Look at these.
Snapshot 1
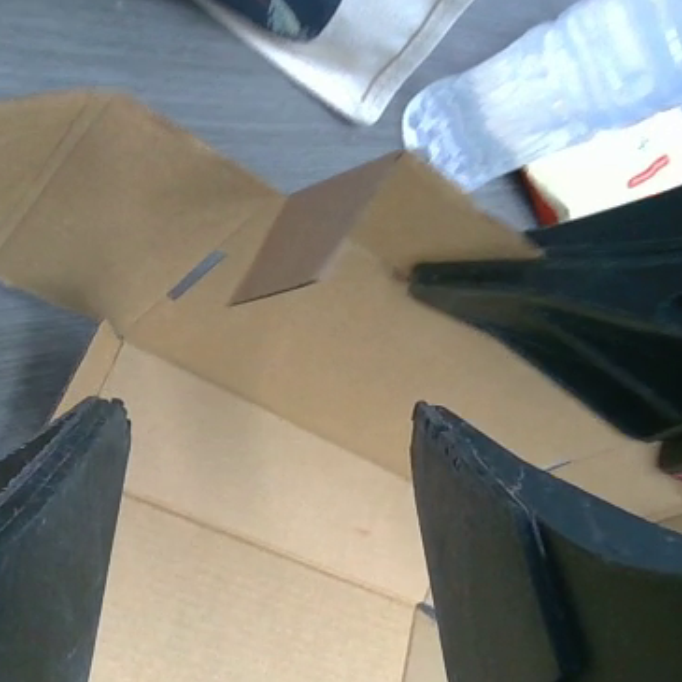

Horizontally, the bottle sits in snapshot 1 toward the right.
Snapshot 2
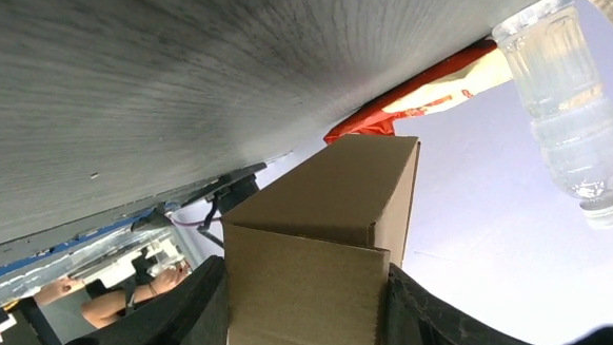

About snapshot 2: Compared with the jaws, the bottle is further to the right in the image.
